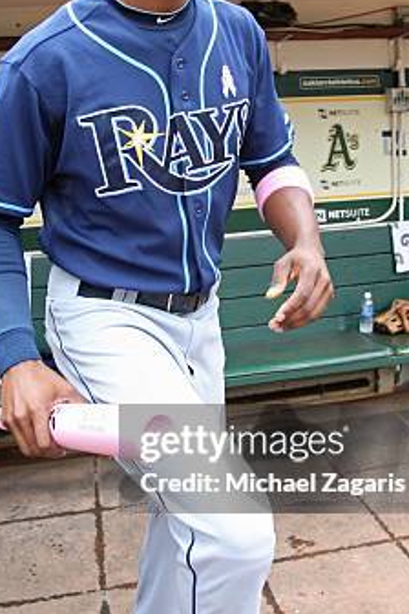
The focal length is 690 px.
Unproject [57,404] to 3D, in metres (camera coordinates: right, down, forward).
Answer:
(-0.26, 0.17, 1.22)

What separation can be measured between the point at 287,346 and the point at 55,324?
261 cm

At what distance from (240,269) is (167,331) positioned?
266 centimetres

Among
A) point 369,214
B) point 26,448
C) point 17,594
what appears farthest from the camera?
point 369,214

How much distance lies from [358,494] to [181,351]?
200 cm

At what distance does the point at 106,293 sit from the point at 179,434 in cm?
34

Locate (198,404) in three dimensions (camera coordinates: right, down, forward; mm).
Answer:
(-12, 186, 1341)

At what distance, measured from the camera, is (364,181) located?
430 centimetres

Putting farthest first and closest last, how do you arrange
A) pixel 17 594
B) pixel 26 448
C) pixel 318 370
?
pixel 318 370, pixel 17 594, pixel 26 448

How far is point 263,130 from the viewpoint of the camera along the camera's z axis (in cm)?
165

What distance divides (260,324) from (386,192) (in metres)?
1.17

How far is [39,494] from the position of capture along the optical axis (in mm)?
3396

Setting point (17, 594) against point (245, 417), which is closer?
point (17, 594)

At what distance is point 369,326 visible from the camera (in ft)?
13.6

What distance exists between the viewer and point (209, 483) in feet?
4.27

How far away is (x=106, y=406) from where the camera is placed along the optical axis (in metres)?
1.22

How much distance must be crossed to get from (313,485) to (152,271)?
85.5 inches

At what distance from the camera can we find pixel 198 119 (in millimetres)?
1426

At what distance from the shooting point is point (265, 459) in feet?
11.9

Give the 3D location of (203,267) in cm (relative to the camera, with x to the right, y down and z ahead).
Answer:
(0, -9, 153)

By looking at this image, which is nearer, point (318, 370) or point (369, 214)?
point (318, 370)

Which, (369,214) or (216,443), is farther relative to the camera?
(369,214)

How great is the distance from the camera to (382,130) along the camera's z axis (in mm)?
4285
